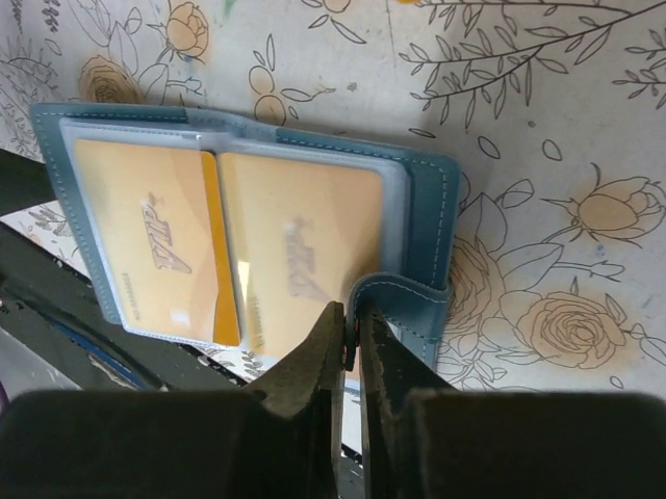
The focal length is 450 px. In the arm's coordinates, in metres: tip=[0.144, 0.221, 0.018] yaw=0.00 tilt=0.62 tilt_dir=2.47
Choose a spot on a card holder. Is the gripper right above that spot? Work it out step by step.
Card holder: pixel (244, 242)
Where the gripper would land: (371, 290)
Offset right in the image ≈ -0.040 m
Offset up in the image ≈ 0.017 m
Image right, in the arm's axes = (cos(yaw), sin(yaw)) = (cos(0.00), sin(0.00)) = (1.000, 0.000)
Image up, in the arm's axes = (-sin(yaw), cos(yaw)) = (0.000, 1.000)
Move = offset right * image right + offset up * image up = -0.040 * (1.000, 0.000) + 0.017 * (0.000, 1.000) = (-0.040, 0.017) m
Target = tip + move = (0.144, 0.221) + (-0.040, 0.017) = (0.104, 0.238) m
Length of the move = sqrt((-0.040)^2 + 0.017^2) = 0.043 m
Lined up (within 0.02 m)? 0.043 >= 0.02, so no
